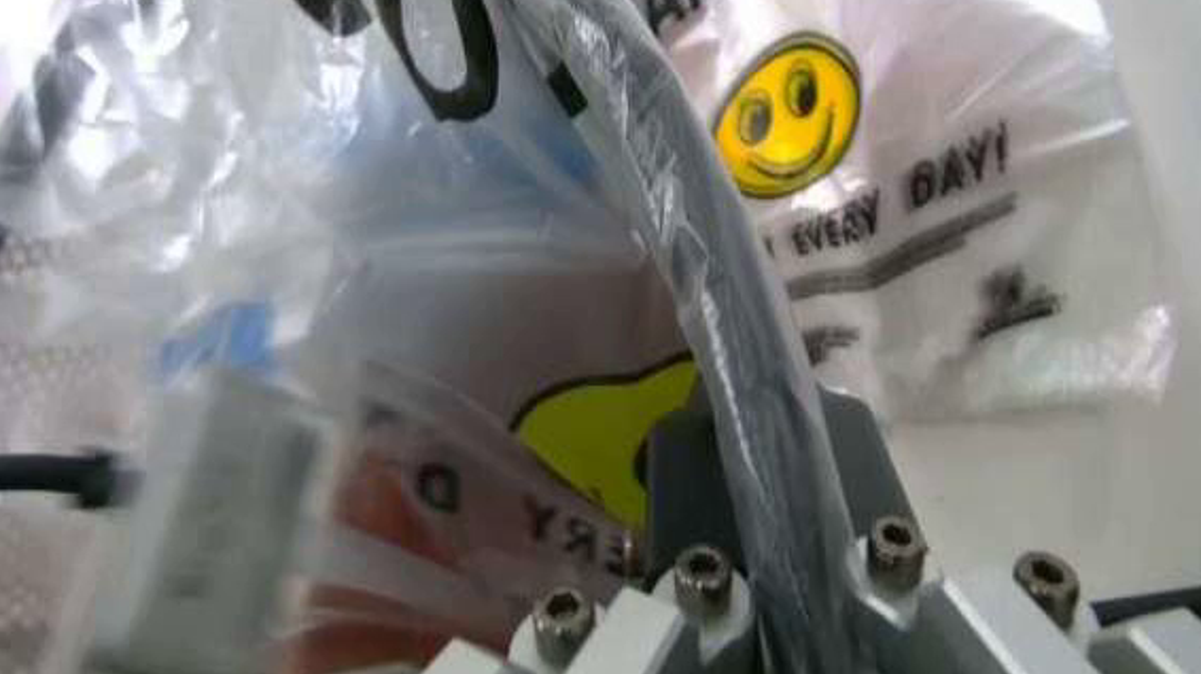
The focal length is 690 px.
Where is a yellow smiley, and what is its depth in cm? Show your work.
Location: (788, 121)
Endpoints: (744, 72), (834, 161)
Apparent size = √((834 - 744)² + (161 - 72)²) = 127 px
Actual size ≈ 7.0 cm
Depth = focal length · actual size / apparent size = 690 · 7.0 / 127 = 38.0 cm
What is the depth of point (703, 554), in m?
0.09
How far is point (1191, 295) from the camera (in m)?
0.37
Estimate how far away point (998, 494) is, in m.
0.46
